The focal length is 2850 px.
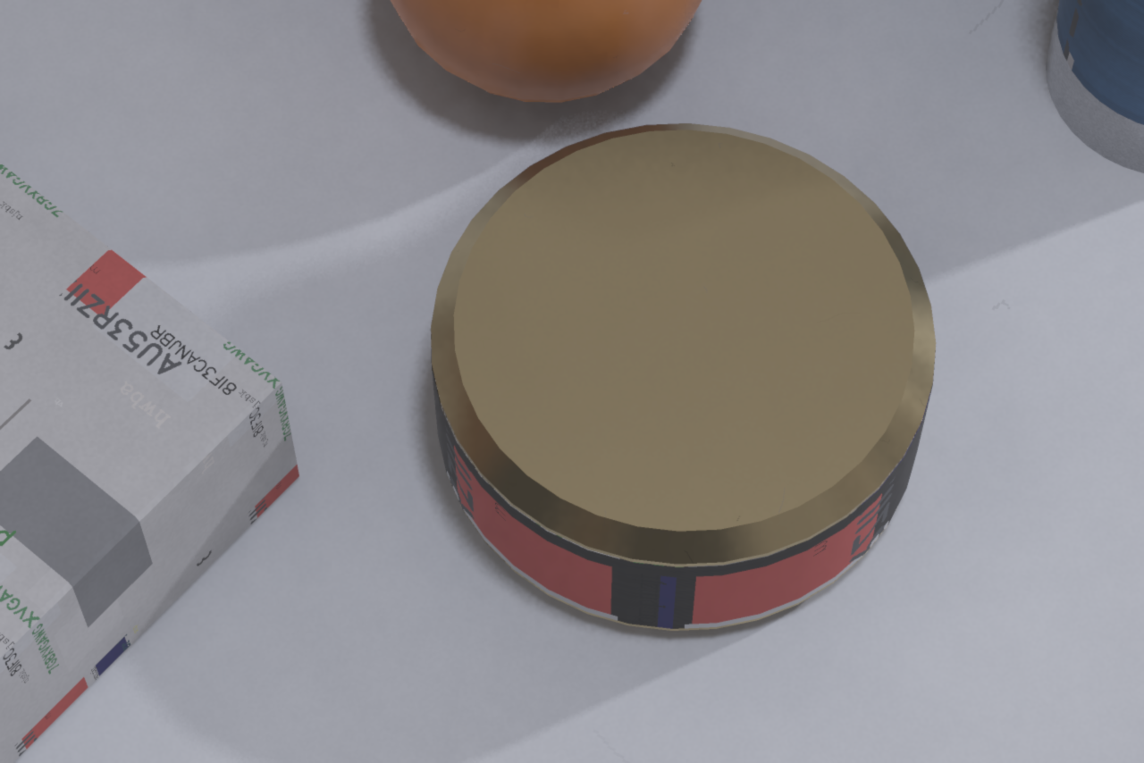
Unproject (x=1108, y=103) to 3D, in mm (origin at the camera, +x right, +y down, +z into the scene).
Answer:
(98, -51, 519)

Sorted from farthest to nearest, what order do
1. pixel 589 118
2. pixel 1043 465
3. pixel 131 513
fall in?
pixel 589 118, pixel 1043 465, pixel 131 513

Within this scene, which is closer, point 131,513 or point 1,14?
point 131,513

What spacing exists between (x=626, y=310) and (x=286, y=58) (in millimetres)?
105

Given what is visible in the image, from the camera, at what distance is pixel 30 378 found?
46.9 centimetres

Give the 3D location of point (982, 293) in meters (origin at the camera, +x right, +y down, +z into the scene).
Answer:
(0.075, -0.016, 0.518)

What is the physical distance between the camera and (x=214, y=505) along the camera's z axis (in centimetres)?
47.8

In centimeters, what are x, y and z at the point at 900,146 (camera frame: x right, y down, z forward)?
(6.2, -4.4, 53.3)

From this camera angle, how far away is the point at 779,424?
1.529 feet

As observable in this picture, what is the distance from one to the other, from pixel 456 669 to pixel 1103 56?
0.159 m

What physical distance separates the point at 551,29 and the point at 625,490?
0.089 meters

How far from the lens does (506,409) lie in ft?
1.534

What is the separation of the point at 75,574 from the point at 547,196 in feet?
0.339

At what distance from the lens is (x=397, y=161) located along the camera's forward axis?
53.2 centimetres

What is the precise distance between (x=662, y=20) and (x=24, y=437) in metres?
0.136

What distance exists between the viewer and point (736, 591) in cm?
47.0

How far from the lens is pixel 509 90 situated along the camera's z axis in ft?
1.691

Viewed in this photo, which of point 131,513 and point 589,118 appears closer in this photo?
point 131,513

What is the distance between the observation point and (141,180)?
20.86 inches

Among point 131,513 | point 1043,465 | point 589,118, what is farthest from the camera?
point 589,118

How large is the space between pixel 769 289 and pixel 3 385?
0.421ft

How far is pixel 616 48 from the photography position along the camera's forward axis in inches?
19.89
